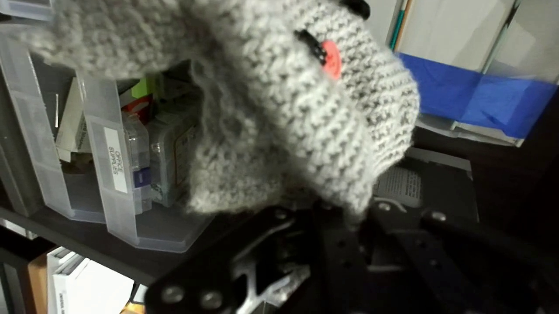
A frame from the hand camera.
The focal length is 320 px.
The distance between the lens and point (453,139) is 54 centimetres.
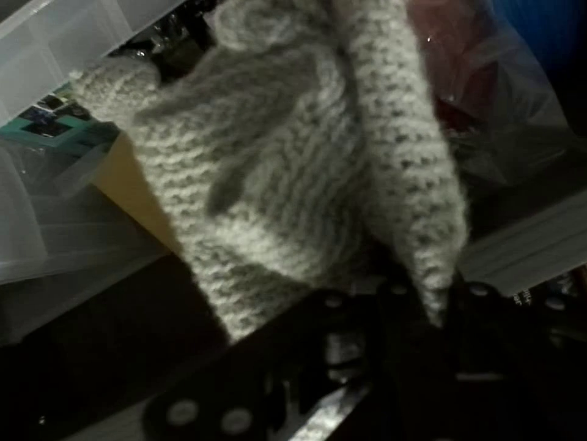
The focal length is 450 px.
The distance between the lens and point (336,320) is 11 centimetres.
